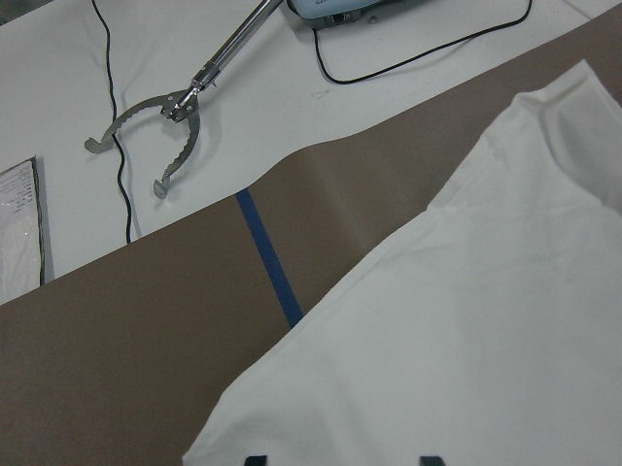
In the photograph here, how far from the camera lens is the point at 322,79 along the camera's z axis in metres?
0.528

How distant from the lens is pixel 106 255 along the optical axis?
328 mm

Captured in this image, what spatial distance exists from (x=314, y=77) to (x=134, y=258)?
1.050 feet

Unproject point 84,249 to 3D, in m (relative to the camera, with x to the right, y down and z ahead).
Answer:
(-0.239, 0.014, 0.474)

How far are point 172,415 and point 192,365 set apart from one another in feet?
0.096

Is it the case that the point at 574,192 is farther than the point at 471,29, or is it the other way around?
the point at 471,29

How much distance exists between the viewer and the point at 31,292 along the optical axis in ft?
1.074

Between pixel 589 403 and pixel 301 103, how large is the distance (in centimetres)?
40.5

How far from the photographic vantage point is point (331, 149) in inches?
12.83

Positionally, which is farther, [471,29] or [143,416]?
[471,29]

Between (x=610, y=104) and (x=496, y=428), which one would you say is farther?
(x=610, y=104)

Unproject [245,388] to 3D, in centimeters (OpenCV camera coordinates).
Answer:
(-3.5, 8.0, 23.7)

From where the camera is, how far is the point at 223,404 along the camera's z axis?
234 millimetres

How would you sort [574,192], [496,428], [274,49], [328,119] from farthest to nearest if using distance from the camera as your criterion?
1. [274,49]
2. [328,119]
3. [574,192]
4. [496,428]

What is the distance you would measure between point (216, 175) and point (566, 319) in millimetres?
362

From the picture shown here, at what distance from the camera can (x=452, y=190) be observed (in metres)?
0.283

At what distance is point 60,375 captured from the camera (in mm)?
289

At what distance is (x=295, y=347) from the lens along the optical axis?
0.247 meters

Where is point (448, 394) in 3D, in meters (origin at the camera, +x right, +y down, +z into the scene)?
(0.070, 0.081, 0.231)

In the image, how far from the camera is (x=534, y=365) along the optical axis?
0.228 metres

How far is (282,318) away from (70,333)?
14.8 cm

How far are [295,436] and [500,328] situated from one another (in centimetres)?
12.1

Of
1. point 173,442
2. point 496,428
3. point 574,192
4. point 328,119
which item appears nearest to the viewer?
point 496,428
